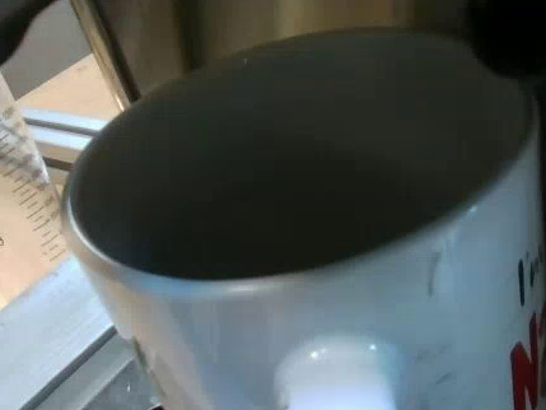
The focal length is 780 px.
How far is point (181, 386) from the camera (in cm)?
12.4
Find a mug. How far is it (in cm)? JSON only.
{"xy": [306, 223], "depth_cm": 18.2}
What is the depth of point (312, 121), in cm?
16.7
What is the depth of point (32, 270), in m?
0.339
